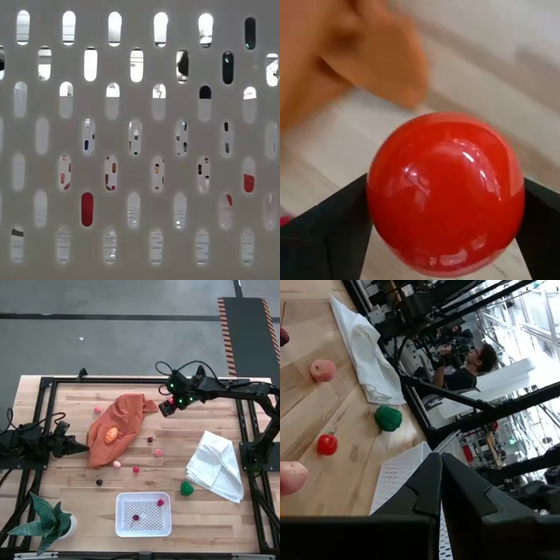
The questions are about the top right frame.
Query: depth from camera for the glossy red ball located at x=445, y=193
Options: 416 mm | 235 mm | 133 mm | 75 mm
Result: 75 mm
Query: Camera distance of the surface at x=483, y=60?
Options: 182 mm | 124 mm
Result: 182 mm
Query: Which one is more distant from the lens: the surface at x=330, y=36 or the surface at x=539, y=195?
Options: the surface at x=330, y=36 | the surface at x=539, y=195
Result: the surface at x=330, y=36
Query: I want to know how far the surface at x=408, y=31 is from the camera.
Options: 167 mm | 269 mm
Result: 167 mm
Query: How far apart are the glossy red ball located at x=445, y=193 and the surface at x=408, y=31 in real space, point to point?
Options: 128 mm | 62 mm
Result: 128 mm
Query: How much distance separates the camera from the surface at x=495, y=195?
Options: 75 mm | 41 mm
Result: 75 mm
Query: Of the surface at x=282, y=62 and the surface at x=412, y=154, which has the smaller depth?
Options: the surface at x=412, y=154 | the surface at x=282, y=62
Result: the surface at x=412, y=154
Query: The surface at x=412, y=154 is how far from the surface at x=282, y=62?
Options: 46 mm | 145 mm | 82 mm | 257 mm
Result: 145 mm
